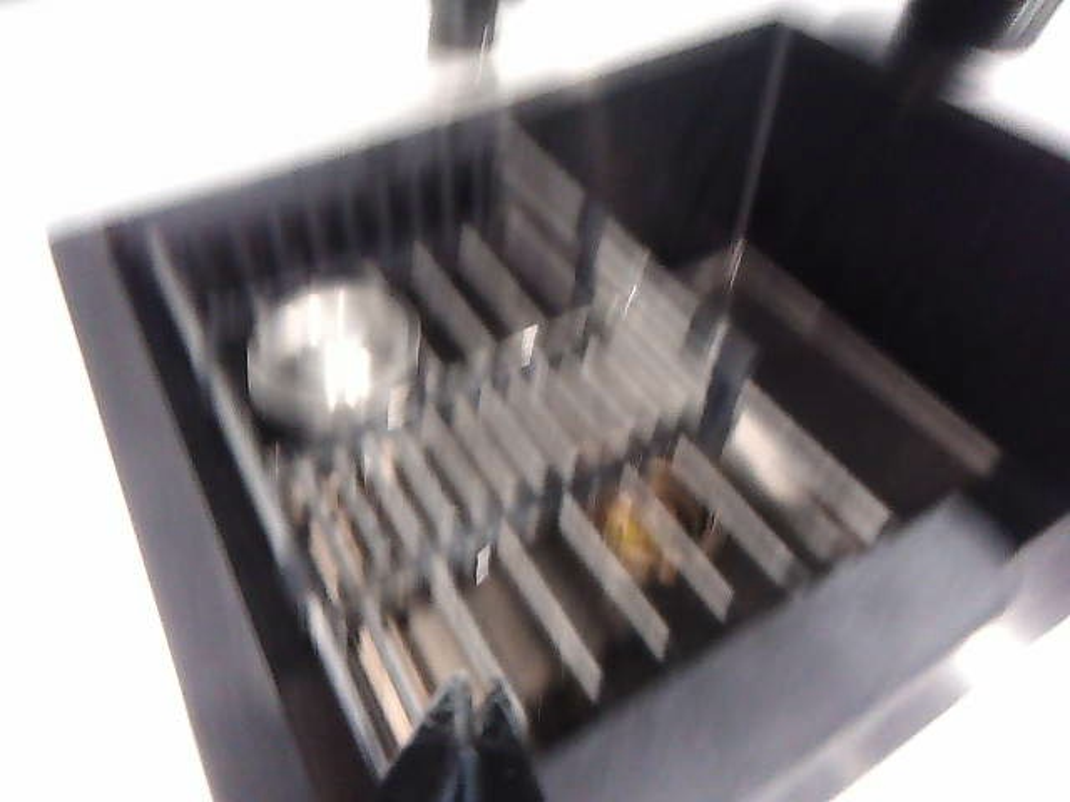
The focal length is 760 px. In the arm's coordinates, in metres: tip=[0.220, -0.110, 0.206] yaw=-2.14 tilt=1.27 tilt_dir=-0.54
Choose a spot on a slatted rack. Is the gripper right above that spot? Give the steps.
Slatted rack: at (552, 485)
Spot straight below the gripper: below the image
Offset right in the image ≈ -0.007 m
Offset up in the image ≈ 0.176 m
Image right, in the arm's axes = (cos(yaw), sin(yaw)) = (cos(-2.14), sin(-2.14)) = (-0.539, -0.842)
Image up, in the arm's axes = (-sin(yaw), cos(yaw)) = (0.842, -0.539)
Move = offset right · image right + offset up · image up = -0.007 · (-0.539, -0.842) + 0.176 · (0.842, -0.539) = (0.152, -0.089) m
New position = tip + move = (0.220, -0.110) + (0.152, -0.089) = (0.372, -0.199) m
Length of the move = √(0.152² + (-0.089)²) = 0.176 m
Lined up (within 0.02 m)? 0.176 ≥ 0.02, so no
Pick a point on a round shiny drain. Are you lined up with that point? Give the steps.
Round shiny drain: at (335, 355)
Spot straight below the gripper: below the image
Offset right in the image ≈ -0.116 m
Offset up in the image ≈ 0.241 m
Image right, in the arm's axes = (cos(yaw), sin(yaw)) = (cos(-2.14), sin(-2.14)) = (-0.539, -0.842)
Image up, in the arm's axes = (-sin(yaw), cos(yaw)) = (0.842, -0.539)
Move = offset right · image right + offset up · image up = -0.116 · (-0.539, -0.842) + 0.241 · (0.842, -0.539) = (0.265, -0.032) m
New position = tip + move = (0.220, -0.110) + (0.265, -0.032) = (0.485, -0.142) m
Length of the move = √(0.265² + (-0.032)²) = 0.267 m
Lined up (within 0.02 m)? 0.267 ≥ 0.02, so no
